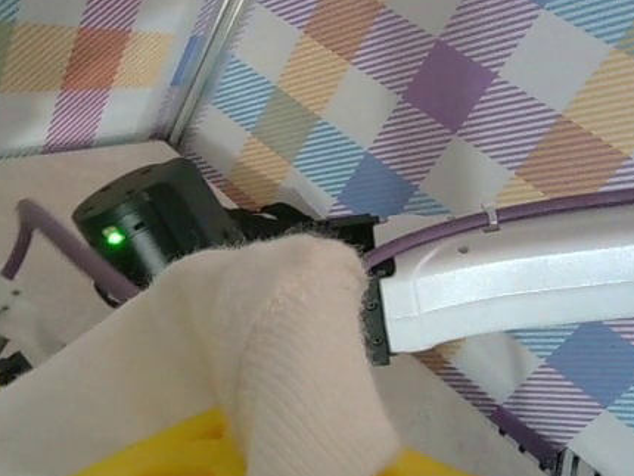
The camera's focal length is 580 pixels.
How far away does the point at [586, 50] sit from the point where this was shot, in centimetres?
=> roughly 67.8 cm
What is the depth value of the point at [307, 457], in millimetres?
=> roughly 66 mm
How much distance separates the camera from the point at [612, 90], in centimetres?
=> roughly 67.6 cm
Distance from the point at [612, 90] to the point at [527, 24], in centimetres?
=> roughly 12.2 cm
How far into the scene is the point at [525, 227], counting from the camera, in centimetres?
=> roughly 29.7 cm
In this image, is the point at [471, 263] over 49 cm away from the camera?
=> no
